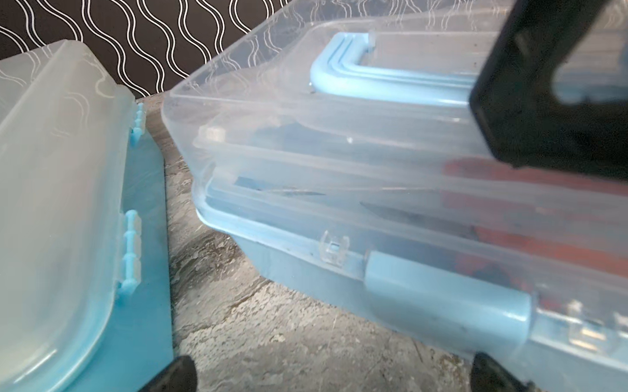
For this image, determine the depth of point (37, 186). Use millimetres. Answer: 143 mm
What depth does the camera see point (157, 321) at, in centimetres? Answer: 18.0 cm
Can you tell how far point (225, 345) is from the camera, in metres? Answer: 0.181 m
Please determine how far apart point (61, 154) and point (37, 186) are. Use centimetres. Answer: 2.8 cm
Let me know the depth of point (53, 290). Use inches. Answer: 4.8 in
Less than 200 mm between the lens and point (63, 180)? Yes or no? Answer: yes
